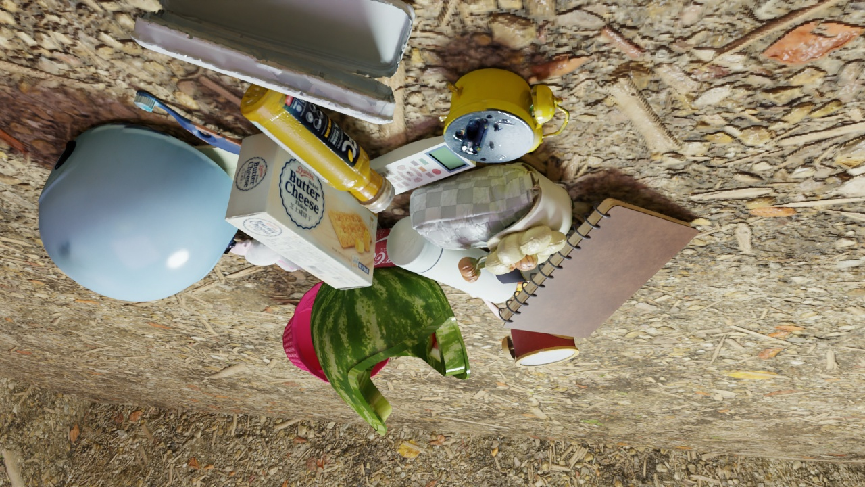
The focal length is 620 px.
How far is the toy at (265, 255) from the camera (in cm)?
96.2
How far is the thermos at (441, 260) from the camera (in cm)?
85.2
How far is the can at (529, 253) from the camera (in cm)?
83.3
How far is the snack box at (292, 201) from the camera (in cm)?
72.5
